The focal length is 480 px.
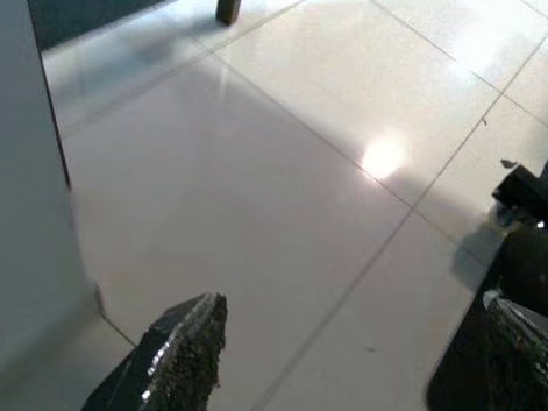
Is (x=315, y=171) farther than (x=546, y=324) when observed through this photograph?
Yes

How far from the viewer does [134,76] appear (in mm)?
996

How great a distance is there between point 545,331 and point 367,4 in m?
1.345

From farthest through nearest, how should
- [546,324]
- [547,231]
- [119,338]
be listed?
[547,231] > [119,338] > [546,324]

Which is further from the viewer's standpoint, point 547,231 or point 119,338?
point 547,231

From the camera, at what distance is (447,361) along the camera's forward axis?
0.778m

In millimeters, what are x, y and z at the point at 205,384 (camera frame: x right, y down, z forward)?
(-15, 38, 99)

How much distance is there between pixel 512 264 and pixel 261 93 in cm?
61.7

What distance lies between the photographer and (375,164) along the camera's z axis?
96.5 cm

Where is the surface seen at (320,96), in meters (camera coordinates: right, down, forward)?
(0.102, -0.240, 1.056)

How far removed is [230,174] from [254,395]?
1.317 ft

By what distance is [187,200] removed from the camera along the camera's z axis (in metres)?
0.853

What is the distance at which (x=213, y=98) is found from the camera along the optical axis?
3.297 feet

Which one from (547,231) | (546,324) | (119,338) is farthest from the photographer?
(547,231)

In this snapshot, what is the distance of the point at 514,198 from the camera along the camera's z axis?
2.991 ft

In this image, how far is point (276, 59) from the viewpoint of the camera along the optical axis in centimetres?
109.8

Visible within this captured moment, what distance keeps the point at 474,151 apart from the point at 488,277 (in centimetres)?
30.7

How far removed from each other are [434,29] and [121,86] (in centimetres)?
81.6

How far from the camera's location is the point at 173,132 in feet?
3.042

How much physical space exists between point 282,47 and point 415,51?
34.5cm

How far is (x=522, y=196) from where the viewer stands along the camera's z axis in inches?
35.46

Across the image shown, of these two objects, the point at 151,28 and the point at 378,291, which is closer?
the point at 378,291

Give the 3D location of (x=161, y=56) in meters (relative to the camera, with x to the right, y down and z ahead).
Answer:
(-0.244, -0.322, 1.050)
